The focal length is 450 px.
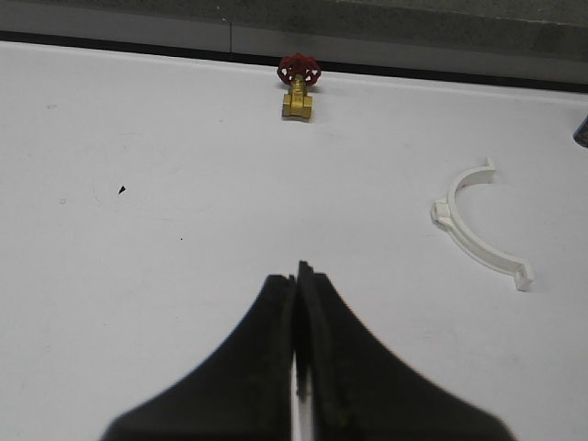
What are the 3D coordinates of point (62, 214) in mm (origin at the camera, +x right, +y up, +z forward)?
(-208, -13, 408)

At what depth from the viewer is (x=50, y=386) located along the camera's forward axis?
0.314m

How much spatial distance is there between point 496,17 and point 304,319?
549 millimetres

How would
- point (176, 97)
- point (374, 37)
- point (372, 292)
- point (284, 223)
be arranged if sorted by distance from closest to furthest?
point (372, 292) < point (284, 223) < point (176, 97) < point (374, 37)

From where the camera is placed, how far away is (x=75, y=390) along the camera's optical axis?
315 mm

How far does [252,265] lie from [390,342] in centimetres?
13.1

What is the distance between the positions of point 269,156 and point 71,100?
9.20 inches

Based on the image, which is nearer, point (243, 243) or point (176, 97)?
point (243, 243)

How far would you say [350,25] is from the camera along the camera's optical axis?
0.554 meters

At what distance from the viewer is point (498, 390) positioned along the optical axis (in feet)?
1.129

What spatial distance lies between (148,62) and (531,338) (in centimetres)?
51.5

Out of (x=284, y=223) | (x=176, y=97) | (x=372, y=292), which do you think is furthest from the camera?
(x=176, y=97)

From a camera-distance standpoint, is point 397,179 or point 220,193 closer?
point 220,193

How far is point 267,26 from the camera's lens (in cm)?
55.8

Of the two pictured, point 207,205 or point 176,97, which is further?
point 176,97

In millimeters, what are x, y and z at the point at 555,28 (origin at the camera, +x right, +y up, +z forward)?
(313, 207, 546)

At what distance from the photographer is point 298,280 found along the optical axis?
0.430 feet

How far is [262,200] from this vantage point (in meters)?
0.443

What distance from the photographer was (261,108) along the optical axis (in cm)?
53.4

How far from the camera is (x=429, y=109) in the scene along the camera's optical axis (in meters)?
0.565

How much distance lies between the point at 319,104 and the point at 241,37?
5.27 inches

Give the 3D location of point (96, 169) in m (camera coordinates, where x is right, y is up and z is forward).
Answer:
(-0.196, 0.030, 0.447)

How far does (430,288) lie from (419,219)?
77 millimetres
